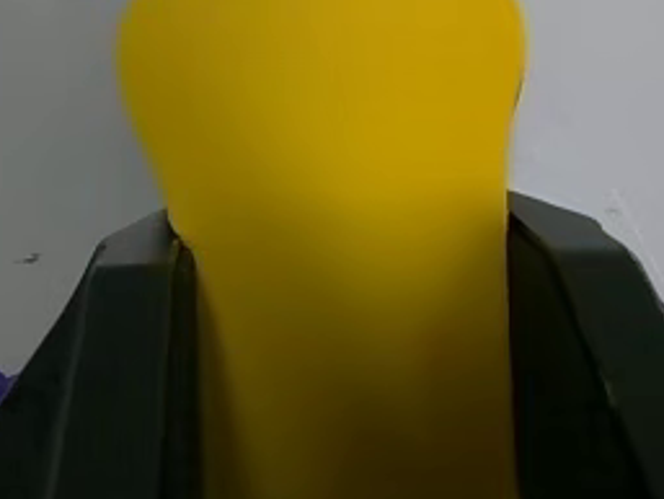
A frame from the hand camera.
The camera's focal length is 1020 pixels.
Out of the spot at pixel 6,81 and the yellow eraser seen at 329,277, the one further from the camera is the spot at pixel 6,81.
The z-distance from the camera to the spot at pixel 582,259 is 8.0 cm.
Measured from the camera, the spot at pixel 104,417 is 6.6 cm away.
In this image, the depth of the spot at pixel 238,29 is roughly 8.6 cm.
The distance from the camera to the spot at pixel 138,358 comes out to 7.0 cm.
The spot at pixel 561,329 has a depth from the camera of 7.6 cm.
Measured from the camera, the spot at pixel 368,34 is 8.7 cm away.
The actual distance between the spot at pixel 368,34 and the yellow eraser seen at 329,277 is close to 2.1 cm.
